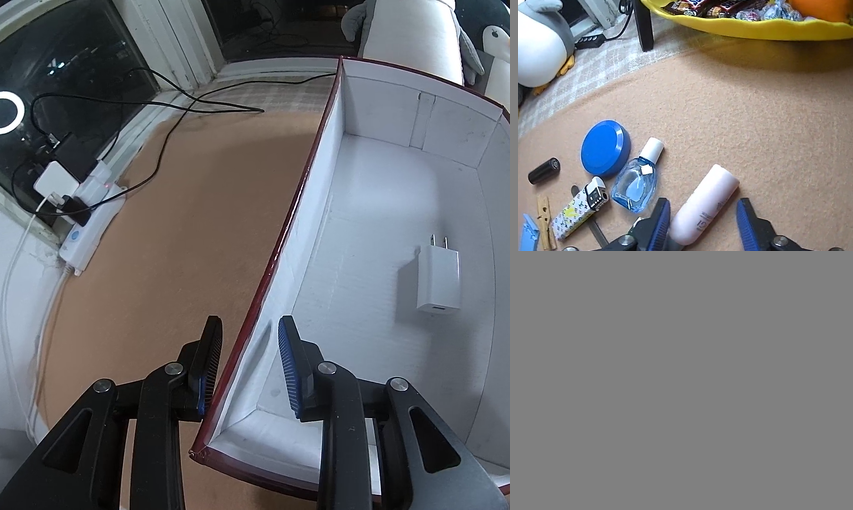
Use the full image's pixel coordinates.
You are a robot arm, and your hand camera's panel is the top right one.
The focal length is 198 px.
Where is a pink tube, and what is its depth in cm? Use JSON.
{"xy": [705, 205], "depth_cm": 11.4}
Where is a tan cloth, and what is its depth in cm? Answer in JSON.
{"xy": [798, 138], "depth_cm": 13.3}
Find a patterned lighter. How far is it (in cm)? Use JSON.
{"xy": [580, 208], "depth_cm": 13.6}
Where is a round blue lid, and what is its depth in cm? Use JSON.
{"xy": [606, 151], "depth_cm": 14.9}
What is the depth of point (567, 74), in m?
0.24
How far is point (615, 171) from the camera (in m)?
0.15
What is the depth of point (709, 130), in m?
0.15
